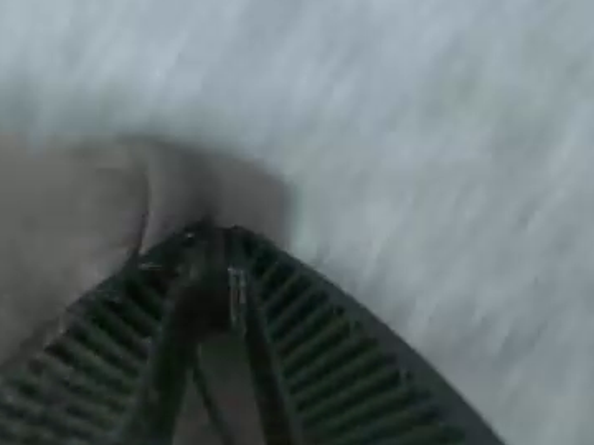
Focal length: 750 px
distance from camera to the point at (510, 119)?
4.9 in
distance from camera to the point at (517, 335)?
5.3 in
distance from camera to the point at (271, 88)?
4.6 in
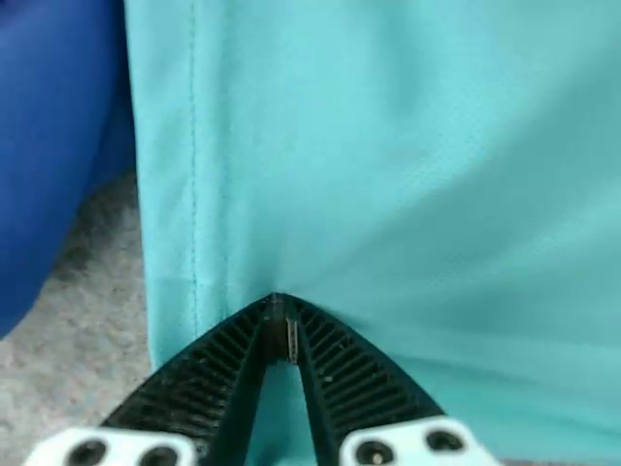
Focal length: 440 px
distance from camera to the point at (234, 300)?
4.6 in
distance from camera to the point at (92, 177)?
3.6 in
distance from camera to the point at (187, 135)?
3.8 in
